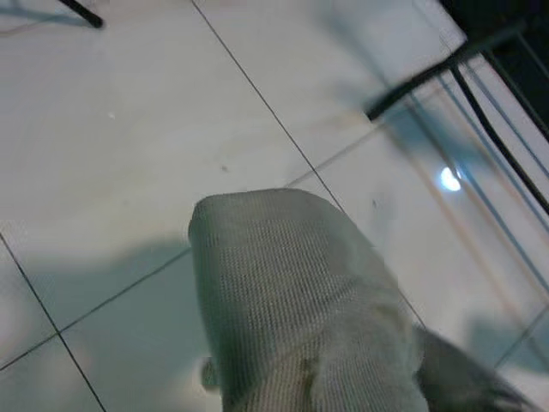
From the viewpoint of this photo, the point at (196, 184) is 690 millimeters away.
The 3D distance between the point at (465, 269) and the point at (413, 297) comes to 147 millimeters.
The point at (33, 309) lies at roughly 589 millimeters from the camera.
Looking through the camera, the point at (413, 297) is about 735 millimeters away.
The point at (465, 269) appears at a camera distance of 775 millimeters.
